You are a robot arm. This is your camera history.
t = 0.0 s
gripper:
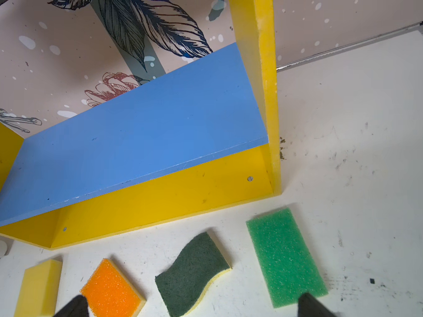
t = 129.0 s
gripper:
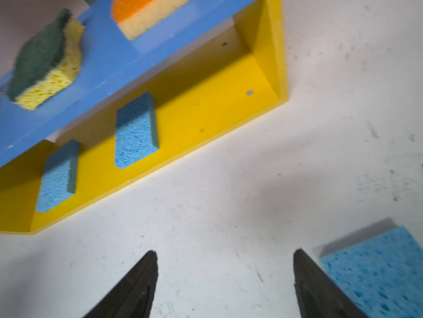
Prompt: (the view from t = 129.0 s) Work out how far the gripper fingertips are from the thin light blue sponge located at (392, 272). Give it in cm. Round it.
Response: around 15 cm

